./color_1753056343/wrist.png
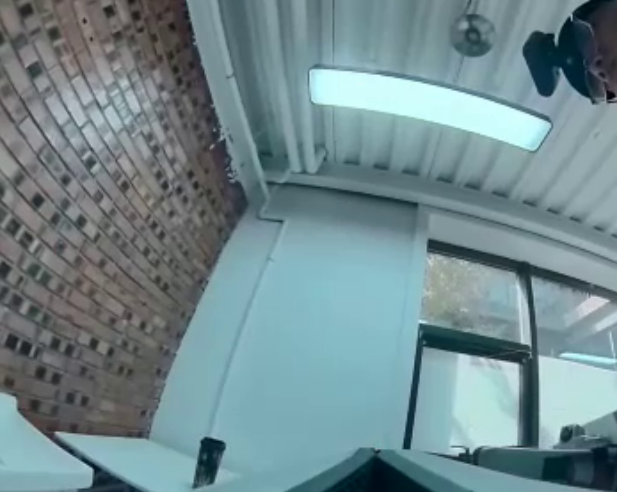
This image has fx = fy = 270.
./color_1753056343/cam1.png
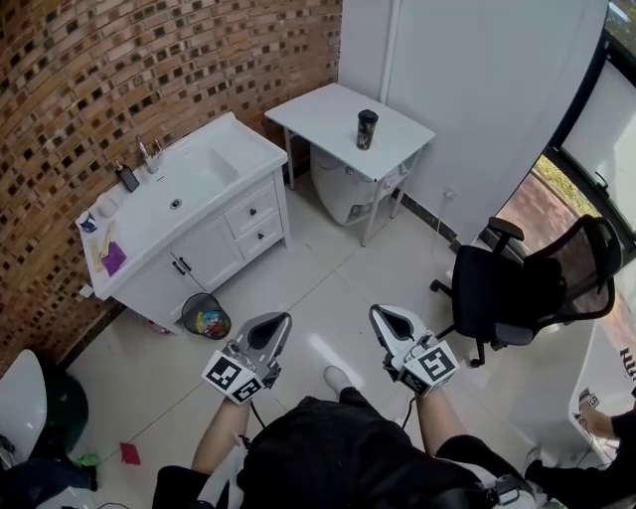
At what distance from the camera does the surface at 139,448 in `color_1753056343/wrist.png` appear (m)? 0.96 meters
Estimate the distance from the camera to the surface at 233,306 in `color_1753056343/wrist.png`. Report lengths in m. 1.65 meters
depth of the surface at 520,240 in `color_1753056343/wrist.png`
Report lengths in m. 1.77 meters
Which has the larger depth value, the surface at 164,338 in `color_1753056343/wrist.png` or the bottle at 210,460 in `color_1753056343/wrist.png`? the surface at 164,338 in `color_1753056343/wrist.png`
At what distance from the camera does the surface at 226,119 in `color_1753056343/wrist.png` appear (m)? 1.75 meters
